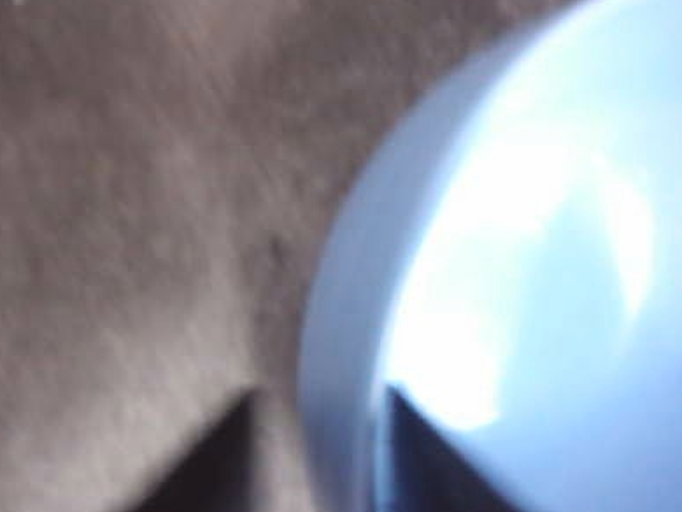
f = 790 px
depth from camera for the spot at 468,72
Approximately 0.130 m.

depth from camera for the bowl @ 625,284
Approximately 0.177 m.

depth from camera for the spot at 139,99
Approximately 0.139 m.

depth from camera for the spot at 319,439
Approximately 0.119 m.

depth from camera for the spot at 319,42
Approximately 0.155 m.

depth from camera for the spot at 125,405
Approximately 0.145 m.

